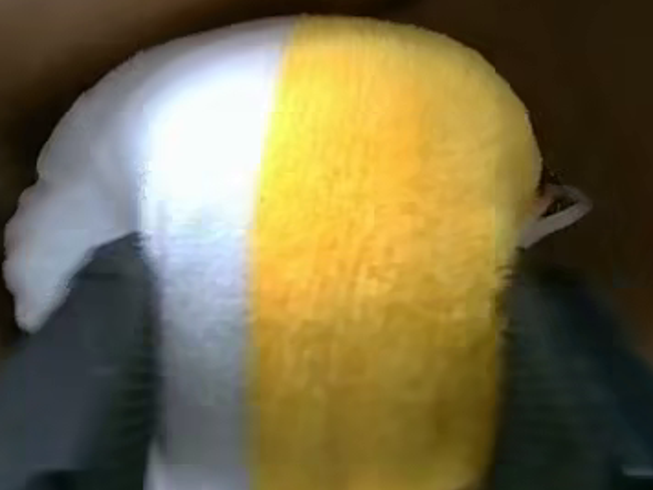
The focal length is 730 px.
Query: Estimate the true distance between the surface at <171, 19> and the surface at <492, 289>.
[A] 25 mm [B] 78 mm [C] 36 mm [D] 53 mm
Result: [D]
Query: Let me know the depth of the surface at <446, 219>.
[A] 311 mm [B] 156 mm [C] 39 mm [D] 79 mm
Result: [D]
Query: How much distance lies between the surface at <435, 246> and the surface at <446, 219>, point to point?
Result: 3 mm
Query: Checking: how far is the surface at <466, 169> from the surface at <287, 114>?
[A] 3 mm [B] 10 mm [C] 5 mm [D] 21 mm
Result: [D]
